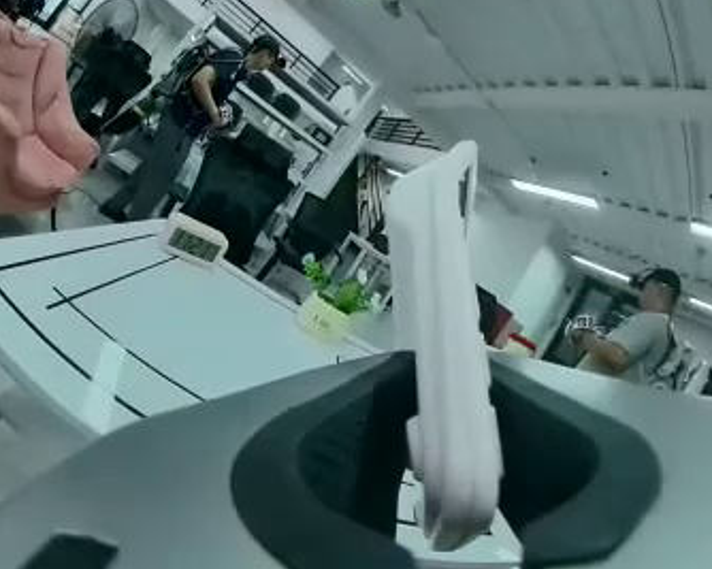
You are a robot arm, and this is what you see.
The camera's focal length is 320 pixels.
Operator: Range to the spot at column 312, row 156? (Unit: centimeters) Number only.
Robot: 380.2
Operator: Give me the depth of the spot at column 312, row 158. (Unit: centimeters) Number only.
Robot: 381.3
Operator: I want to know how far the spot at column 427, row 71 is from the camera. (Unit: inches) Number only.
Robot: 122.1
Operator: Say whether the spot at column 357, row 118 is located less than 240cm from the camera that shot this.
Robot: No
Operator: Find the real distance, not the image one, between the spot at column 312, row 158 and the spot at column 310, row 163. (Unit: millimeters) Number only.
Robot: 60
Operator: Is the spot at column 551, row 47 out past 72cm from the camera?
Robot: Yes
